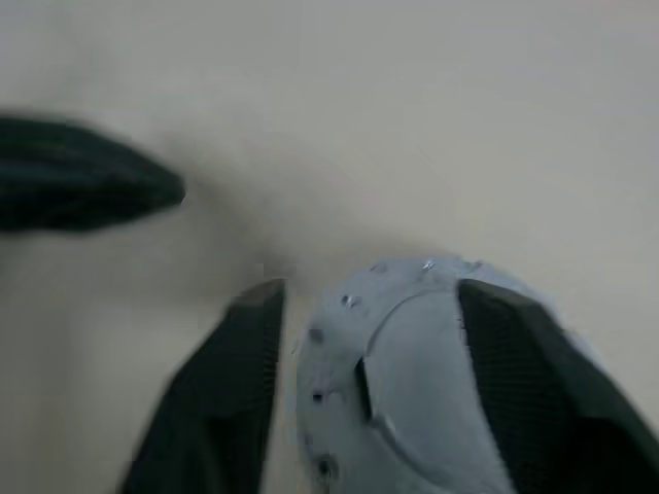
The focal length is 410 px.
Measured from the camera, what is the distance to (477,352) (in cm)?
8.8

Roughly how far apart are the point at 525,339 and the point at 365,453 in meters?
0.049

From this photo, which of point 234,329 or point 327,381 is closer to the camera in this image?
point 234,329

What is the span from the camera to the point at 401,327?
0.112 m

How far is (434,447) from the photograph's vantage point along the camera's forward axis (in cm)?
9.2

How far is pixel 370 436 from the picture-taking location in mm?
98

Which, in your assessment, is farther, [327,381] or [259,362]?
[327,381]

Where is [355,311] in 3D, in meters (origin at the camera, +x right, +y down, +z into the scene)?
(0.009, 0.019, 0.123)

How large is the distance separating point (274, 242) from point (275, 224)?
1.0 centimetres

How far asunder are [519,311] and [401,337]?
0.125 ft

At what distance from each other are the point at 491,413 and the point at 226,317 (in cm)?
5.6

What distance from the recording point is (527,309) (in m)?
0.076

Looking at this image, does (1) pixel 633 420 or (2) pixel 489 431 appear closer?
(1) pixel 633 420

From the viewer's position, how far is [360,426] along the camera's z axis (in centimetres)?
9.9

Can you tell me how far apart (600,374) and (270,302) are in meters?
0.059

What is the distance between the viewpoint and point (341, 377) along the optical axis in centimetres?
11.1

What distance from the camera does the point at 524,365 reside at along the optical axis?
71mm

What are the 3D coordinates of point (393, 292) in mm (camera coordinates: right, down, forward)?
(21, 14, 126)

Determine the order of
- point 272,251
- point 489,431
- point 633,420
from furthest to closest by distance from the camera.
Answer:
point 272,251 > point 489,431 > point 633,420

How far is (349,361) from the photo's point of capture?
0.370 feet

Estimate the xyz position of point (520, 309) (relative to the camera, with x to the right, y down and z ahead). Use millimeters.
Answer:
(37, 12, 76)

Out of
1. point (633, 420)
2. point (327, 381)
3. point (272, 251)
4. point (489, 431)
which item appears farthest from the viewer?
point (272, 251)

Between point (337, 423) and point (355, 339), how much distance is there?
0.023 meters
